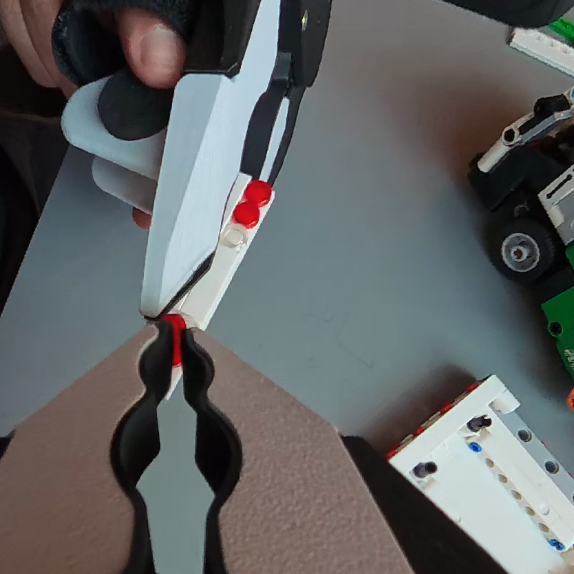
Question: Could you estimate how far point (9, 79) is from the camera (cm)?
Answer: Approximately 26.7 cm.

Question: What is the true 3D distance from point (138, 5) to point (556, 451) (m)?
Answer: Approximately 0.233 m.

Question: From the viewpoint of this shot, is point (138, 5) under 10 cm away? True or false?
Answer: False.

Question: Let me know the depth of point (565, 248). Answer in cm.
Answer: Approximately 25.8 cm.

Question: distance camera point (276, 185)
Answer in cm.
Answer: Approximately 27.4 cm.

